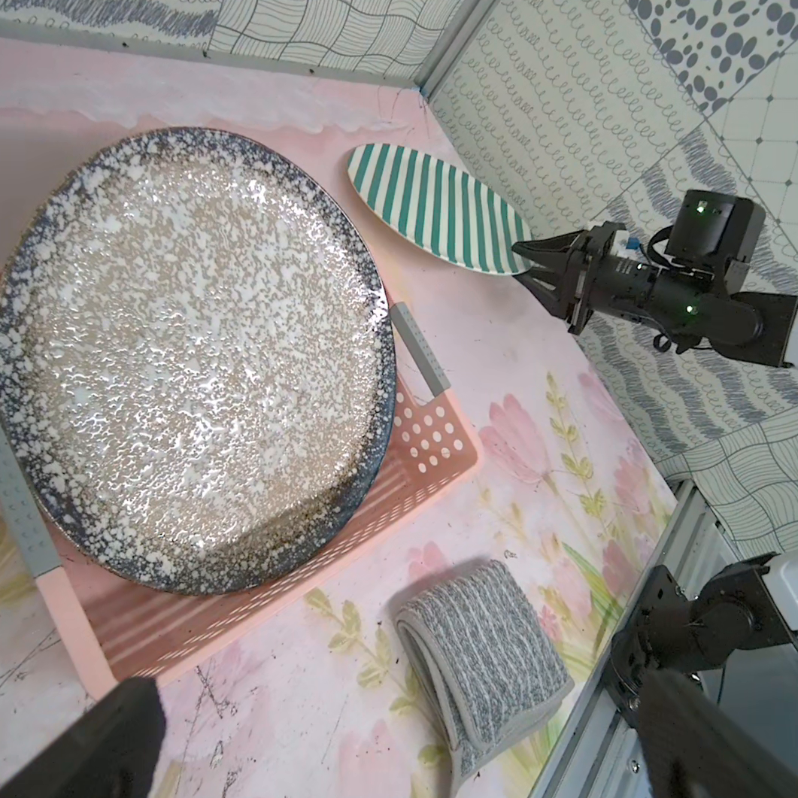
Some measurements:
### Do you need to move left to be aligned with the speckled plate located at (189, 353)?
Yes.

### How far forward is the speckled plate located at (189, 353), measured from the fingertips along where the gripper points? In centimetres, please. A rough figure will do.
24 centimetres.

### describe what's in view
A large speckled plate rests on a pink basket on a floral-covered table, with a grey cloth nearby and a black robot gripper at a green-and-white striped oval dish.

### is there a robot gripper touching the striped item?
Yes, a black one.

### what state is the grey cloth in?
It's folded up and lying on the table.

